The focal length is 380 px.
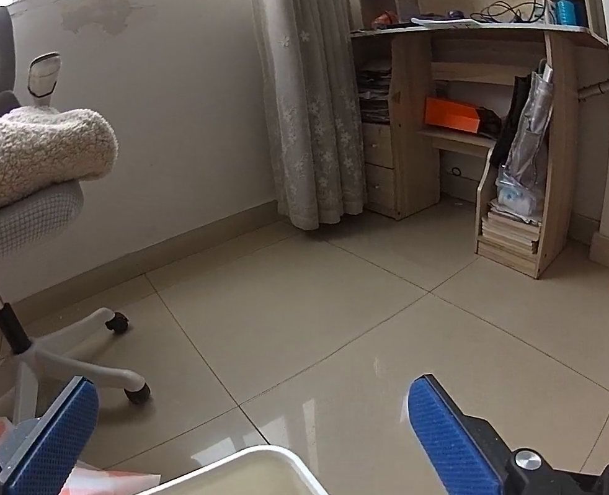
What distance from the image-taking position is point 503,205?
105.4cm

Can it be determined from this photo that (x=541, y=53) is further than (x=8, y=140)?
Yes

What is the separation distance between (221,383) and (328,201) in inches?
29.86

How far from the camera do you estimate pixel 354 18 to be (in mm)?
1484

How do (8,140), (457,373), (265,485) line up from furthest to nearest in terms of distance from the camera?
1. (457,373)
2. (8,140)
3. (265,485)

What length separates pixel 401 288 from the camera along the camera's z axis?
1048 millimetres

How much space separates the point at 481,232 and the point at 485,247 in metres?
0.049

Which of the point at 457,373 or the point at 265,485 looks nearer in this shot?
the point at 265,485

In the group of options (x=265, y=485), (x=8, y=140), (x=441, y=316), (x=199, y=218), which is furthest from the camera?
(x=199, y=218)

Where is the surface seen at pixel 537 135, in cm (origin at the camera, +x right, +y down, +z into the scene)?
(59.5, -28.8, 80.9)

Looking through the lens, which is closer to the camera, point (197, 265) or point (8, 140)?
point (8, 140)

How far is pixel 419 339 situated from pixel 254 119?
99.1 cm

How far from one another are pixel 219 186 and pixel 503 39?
117.2 cm

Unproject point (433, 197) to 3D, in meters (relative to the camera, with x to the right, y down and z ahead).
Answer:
(0.547, -0.213, 1.541)

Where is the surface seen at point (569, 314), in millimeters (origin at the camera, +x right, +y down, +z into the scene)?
(718, 160, 832)

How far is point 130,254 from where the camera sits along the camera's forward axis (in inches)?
49.42

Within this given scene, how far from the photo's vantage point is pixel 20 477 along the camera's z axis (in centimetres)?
5.3

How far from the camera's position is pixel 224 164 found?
1375 millimetres

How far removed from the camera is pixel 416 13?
136.3 cm

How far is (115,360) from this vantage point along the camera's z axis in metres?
0.872

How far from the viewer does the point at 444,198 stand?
160.0 centimetres

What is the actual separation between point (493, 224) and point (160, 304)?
3.447 feet

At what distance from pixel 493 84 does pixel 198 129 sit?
3.535ft
